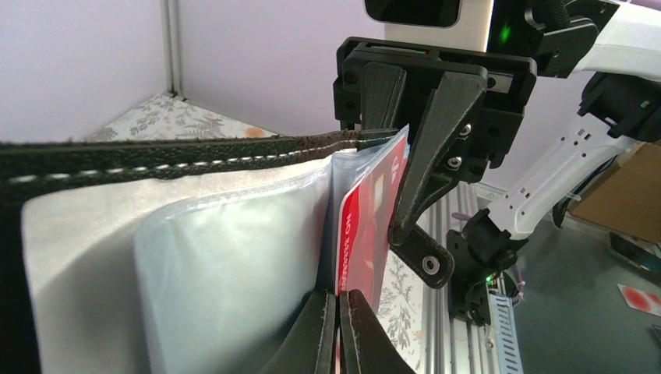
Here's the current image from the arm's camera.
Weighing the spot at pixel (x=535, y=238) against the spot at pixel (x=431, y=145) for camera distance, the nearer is the spot at pixel (x=431, y=145).
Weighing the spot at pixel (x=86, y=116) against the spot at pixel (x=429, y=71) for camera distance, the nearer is the spot at pixel (x=429, y=71).
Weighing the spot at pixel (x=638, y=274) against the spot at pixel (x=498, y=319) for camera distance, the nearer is the spot at pixel (x=498, y=319).
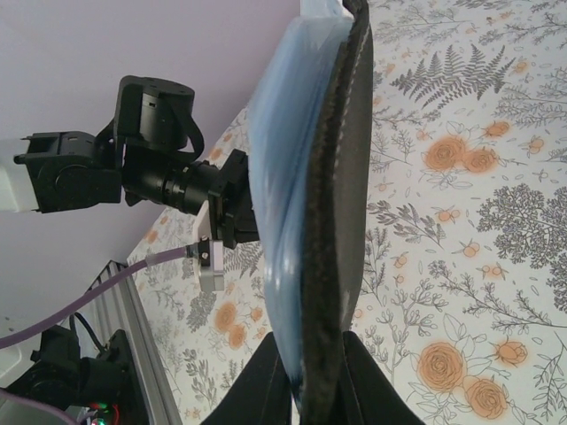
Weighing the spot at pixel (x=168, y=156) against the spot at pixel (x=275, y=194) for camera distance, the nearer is the spot at pixel (x=275, y=194).
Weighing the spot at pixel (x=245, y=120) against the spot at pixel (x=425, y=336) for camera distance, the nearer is the spot at pixel (x=425, y=336).
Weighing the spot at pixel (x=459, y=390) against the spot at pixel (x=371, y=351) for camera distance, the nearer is the spot at pixel (x=459, y=390).
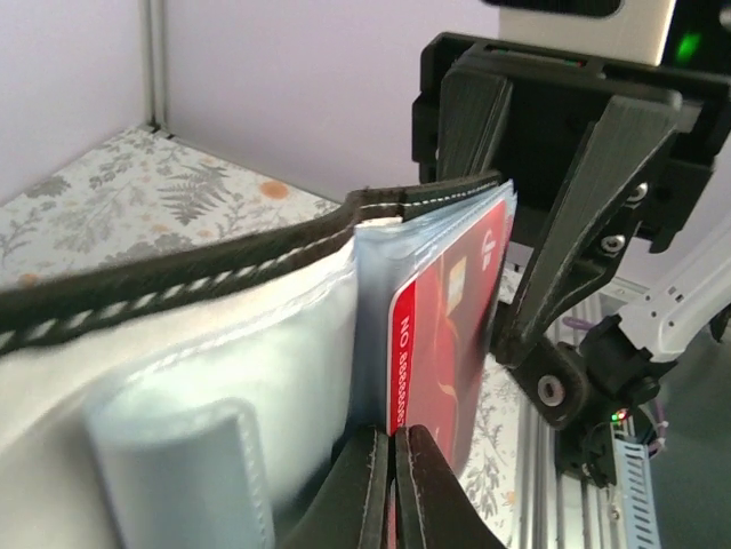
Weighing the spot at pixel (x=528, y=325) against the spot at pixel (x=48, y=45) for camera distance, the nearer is the spot at pixel (x=528, y=325).
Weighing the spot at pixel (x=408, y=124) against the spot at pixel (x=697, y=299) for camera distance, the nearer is the spot at pixel (x=697, y=299).
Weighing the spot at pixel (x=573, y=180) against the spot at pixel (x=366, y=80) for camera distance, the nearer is the spot at pixel (x=573, y=180).
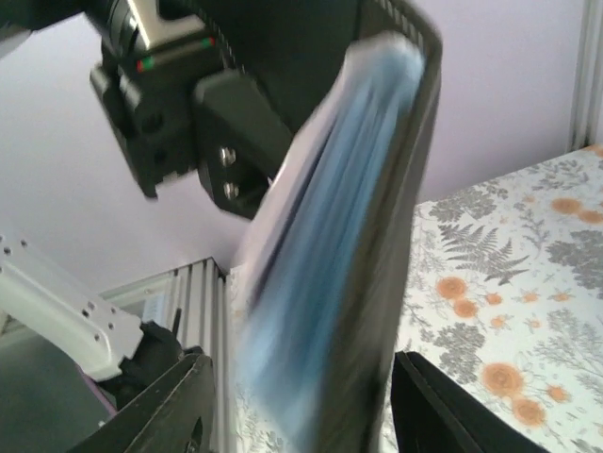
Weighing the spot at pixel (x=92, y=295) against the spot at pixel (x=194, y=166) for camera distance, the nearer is the spot at pixel (x=194, y=166).
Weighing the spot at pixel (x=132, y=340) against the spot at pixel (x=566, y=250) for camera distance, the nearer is the spot at pixel (x=132, y=340).
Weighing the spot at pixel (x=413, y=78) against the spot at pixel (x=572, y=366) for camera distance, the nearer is the spot at pixel (x=413, y=78).
